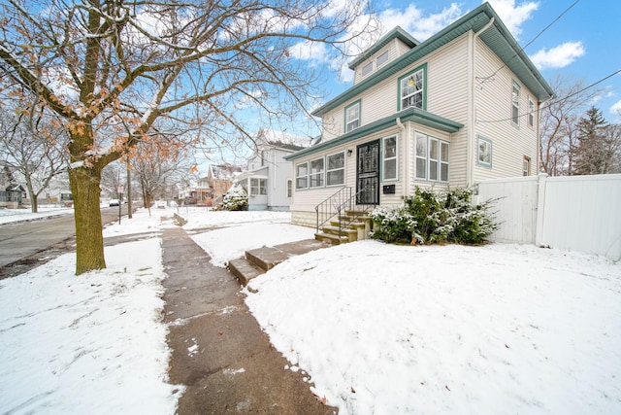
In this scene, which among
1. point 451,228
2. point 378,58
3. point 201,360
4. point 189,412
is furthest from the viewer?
point 378,58

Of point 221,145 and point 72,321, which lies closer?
point 72,321

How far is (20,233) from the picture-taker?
11242 mm

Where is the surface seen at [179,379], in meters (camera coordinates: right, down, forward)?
(-1.20, 1.58, 2.12)

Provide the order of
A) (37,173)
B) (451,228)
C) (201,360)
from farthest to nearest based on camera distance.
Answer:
(37,173), (451,228), (201,360)

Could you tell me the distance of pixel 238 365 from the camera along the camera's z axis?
2322 millimetres

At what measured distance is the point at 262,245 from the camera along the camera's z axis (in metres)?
6.59

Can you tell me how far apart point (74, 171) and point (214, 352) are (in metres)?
4.51

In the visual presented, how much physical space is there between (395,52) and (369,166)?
5849 millimetres

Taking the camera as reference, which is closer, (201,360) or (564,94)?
(201,360)

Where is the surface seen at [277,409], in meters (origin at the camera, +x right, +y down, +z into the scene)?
(-0.26, 1.59, 1.81)

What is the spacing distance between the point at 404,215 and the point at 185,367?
5246mm

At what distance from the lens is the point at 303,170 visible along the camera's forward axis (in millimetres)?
11352

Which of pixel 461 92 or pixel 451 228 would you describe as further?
pixel 461 92

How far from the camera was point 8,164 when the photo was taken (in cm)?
2028

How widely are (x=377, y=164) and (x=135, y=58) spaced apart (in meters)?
6.64

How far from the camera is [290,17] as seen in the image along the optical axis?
165 inches

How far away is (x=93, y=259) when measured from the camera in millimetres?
4715

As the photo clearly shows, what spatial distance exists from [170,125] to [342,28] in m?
4.47

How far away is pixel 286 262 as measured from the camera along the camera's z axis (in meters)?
4.74

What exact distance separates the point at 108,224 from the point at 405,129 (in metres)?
18.6

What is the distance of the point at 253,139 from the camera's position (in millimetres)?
5926

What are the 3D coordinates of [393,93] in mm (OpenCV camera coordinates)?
(3338, -4567, 9258)
